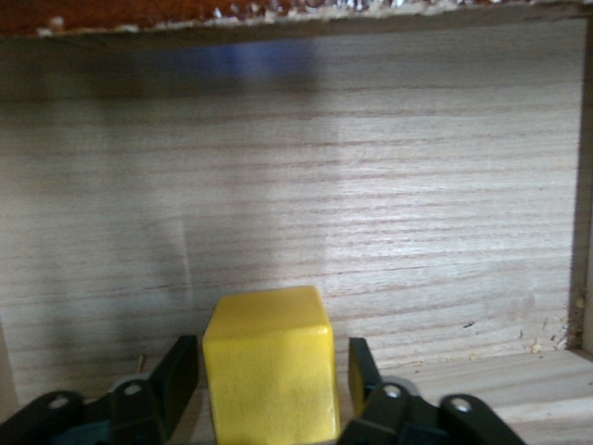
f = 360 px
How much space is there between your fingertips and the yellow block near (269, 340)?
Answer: About 4 cm from the yellow block near (269, 340).
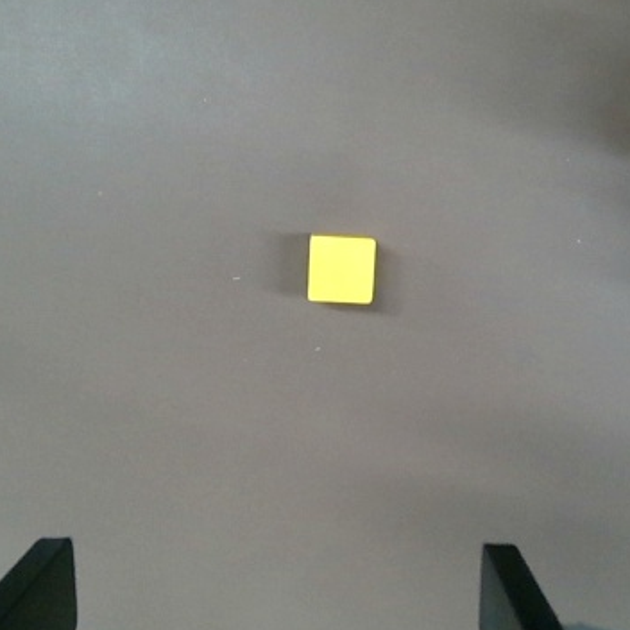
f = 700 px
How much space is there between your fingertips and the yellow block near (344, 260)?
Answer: About 37 cm from the yellow block near (344, 260).
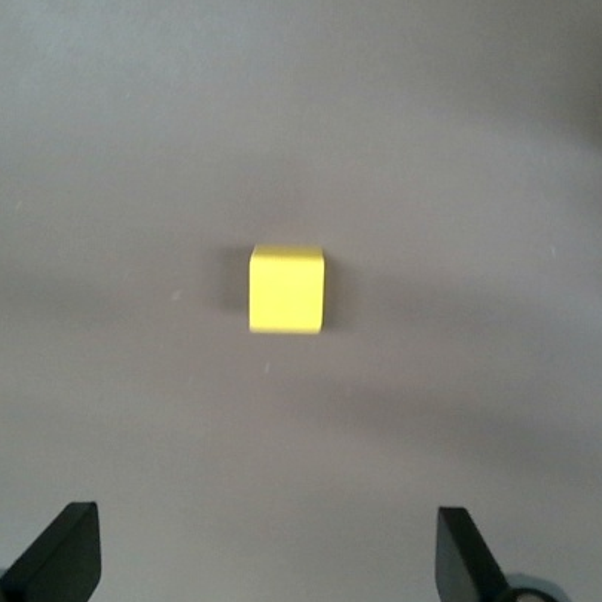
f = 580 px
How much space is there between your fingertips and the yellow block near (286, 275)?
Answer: About 23 cm from the yellow block near (286, 275).
